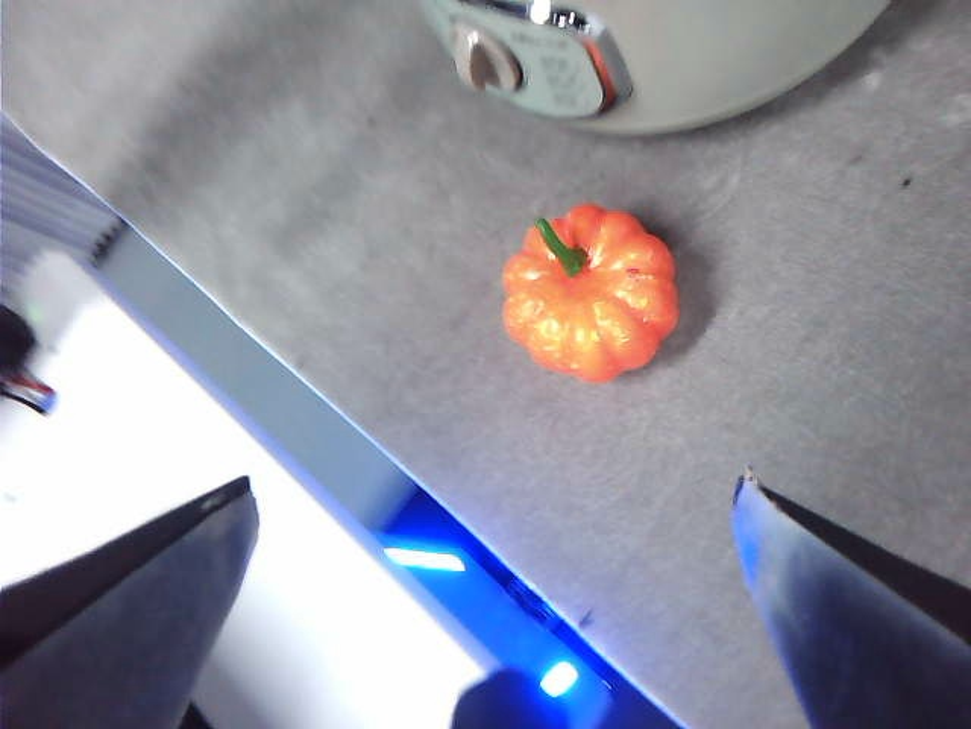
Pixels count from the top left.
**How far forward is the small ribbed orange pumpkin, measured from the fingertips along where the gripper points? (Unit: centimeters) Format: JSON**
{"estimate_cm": 17.8}

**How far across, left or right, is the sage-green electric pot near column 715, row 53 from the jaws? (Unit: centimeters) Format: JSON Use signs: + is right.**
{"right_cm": 8.8}

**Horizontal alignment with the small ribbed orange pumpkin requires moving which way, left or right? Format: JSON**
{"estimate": "right"}

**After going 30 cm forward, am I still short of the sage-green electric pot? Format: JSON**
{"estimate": false}

